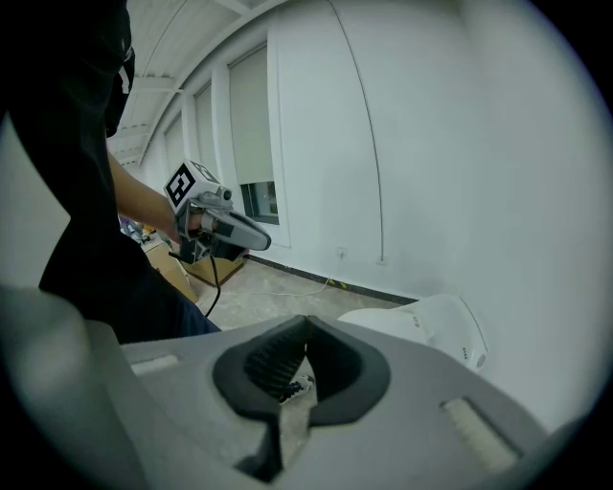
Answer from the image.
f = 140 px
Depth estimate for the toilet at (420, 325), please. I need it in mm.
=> about 502 millimetres
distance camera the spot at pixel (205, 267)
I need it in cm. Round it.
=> about 129 centimetres
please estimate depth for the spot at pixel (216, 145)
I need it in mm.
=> about 1307 millimetres
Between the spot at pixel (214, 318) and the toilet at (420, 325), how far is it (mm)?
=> about 1497 millimetres
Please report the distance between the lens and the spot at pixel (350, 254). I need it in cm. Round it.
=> about 121 centimetres
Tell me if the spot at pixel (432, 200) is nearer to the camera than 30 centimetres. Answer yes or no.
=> no
